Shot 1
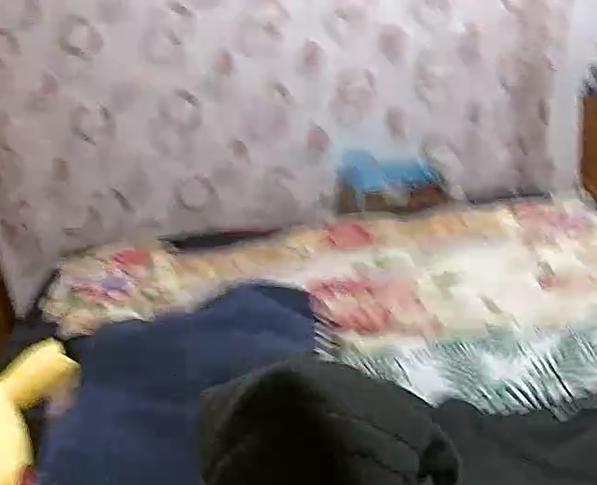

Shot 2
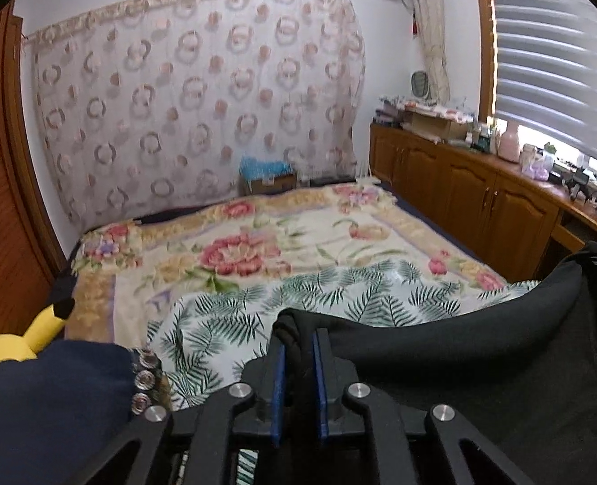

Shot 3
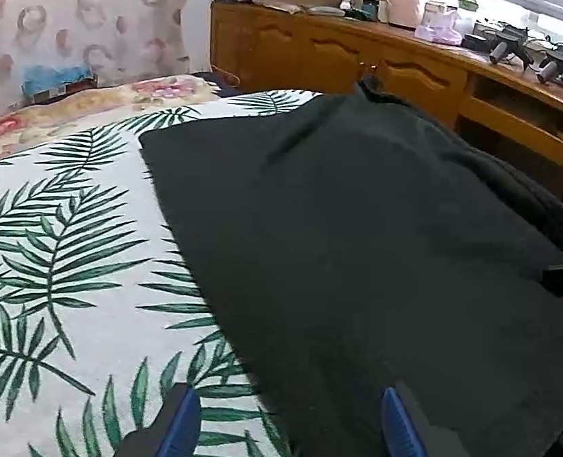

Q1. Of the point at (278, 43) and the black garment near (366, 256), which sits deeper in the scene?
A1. The point at (278, 43)

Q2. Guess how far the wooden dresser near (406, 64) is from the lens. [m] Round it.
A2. 1.3 metres

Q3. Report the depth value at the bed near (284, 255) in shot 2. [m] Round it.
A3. 0.9 metres

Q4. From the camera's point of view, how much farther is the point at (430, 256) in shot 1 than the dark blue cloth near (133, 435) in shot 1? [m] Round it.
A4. 1.0 metres

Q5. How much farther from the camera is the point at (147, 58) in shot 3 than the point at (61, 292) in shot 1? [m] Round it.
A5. 0.7 metres

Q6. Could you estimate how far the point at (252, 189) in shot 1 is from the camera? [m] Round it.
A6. 2.1 metres

